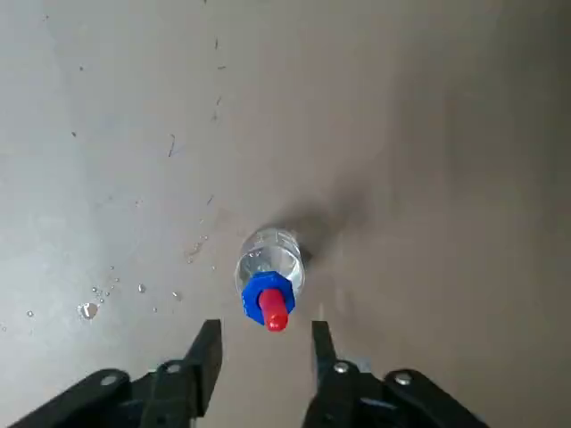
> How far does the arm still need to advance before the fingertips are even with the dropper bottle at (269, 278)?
The dropper bottle at (269, 278) is 3 in ahead.
